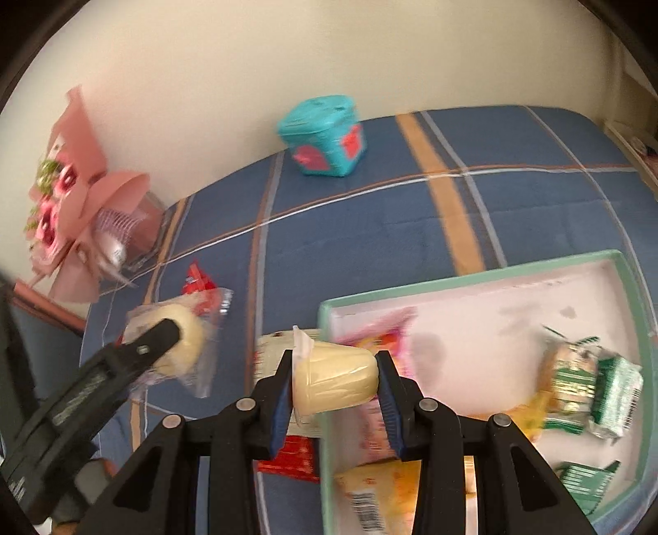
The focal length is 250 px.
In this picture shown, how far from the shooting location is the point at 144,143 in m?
0.301

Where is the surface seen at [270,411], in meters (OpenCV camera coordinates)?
(-0.020, 0.040, 0.074)

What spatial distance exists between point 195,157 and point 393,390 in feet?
1.530

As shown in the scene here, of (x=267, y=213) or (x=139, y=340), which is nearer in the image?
(x=139, y=340)

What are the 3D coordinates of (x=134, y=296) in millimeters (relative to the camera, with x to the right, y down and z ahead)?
(-363, 12, 358)

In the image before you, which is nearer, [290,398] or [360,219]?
[290,398]

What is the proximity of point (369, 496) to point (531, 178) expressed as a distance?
0.335 metres

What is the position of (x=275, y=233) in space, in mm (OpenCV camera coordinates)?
(-66, -64, 279)

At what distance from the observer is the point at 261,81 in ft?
0.850

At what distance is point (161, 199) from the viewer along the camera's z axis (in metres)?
0.410

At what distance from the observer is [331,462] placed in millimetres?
150

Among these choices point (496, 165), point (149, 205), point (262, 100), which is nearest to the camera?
point (496, 165)

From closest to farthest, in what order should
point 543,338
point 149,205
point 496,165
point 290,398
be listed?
1. point 290,398
2. point 543,338
3. point 496,165
4. point 149,205

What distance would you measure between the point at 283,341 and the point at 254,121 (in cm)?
33.7

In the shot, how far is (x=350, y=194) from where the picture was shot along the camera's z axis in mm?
269

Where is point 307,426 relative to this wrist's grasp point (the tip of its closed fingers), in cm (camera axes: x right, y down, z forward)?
(-2.0, 6.5, 3.9)

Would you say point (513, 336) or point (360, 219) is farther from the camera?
point (360, 219)

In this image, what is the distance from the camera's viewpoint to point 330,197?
0.908ft

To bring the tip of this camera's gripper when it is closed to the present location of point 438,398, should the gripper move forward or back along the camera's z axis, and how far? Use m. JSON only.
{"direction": "forward", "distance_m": 0.033}

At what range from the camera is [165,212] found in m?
0.417

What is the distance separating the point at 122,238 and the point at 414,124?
453mm

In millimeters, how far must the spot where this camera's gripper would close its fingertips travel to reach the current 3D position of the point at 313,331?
71

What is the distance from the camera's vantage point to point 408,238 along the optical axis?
0.728ft

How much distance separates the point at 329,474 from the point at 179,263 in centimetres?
34.1

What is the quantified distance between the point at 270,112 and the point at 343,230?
0.242 metres

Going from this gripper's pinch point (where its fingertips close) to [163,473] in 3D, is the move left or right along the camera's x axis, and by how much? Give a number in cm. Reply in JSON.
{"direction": "left", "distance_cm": 4.5}

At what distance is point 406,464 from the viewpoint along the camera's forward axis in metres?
0.125
